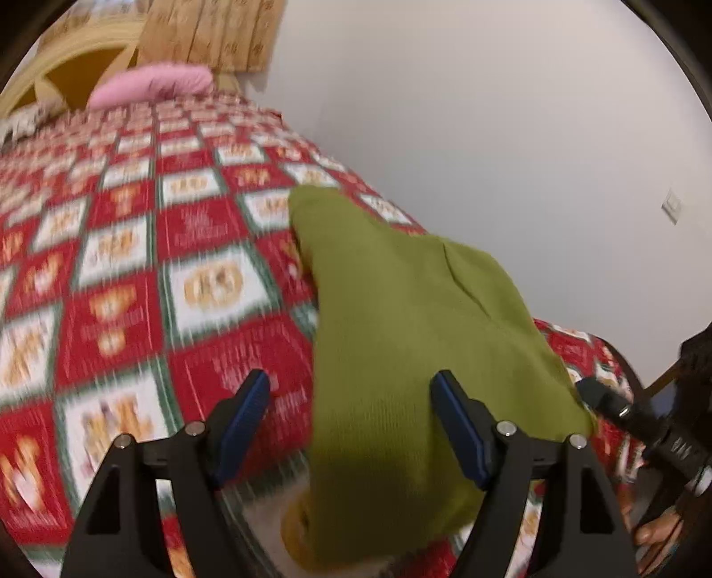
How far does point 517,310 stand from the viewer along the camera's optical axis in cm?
20.6

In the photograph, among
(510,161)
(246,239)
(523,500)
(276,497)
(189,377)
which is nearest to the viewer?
(523,500)

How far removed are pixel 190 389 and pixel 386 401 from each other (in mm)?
111

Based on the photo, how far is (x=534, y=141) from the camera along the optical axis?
2.372ft

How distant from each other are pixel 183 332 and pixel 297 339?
0.263 feet

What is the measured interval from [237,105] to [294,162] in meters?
0.638

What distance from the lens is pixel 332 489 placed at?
95mm

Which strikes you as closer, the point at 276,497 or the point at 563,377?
the point at 276,497

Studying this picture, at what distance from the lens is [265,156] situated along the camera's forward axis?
39.7 cm

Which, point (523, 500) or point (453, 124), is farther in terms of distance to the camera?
point (453, 124)

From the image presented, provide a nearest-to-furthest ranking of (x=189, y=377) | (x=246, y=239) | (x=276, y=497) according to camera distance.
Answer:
(x=276, y=497) < (x=189, y=377) < (x=246, y=239)

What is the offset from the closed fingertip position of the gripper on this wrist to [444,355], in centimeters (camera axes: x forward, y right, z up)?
(2.1, 5.8, 0.4)

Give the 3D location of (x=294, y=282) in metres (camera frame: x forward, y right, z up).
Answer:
(0.220, -0.044, 0.017)

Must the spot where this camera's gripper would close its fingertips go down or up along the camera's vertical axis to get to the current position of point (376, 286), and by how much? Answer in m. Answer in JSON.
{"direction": "up", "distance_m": 0.045}

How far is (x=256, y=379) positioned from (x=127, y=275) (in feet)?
0.546

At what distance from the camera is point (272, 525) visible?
0.097 metres

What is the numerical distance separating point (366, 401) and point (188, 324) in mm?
130

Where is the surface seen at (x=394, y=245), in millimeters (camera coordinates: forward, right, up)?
(241, 43, 52)

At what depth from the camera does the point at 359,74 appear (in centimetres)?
124.5

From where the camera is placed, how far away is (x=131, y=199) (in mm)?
232

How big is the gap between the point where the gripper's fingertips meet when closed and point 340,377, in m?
0.008

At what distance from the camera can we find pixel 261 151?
0.410 meters

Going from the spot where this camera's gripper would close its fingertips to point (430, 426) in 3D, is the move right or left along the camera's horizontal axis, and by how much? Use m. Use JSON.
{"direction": "right", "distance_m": 0.037}

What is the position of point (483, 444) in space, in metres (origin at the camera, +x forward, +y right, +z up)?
(0.069, 0.042, -0.045)

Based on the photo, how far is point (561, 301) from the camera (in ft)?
2.760

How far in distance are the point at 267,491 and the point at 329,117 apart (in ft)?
6.667

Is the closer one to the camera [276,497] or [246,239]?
[276,497]
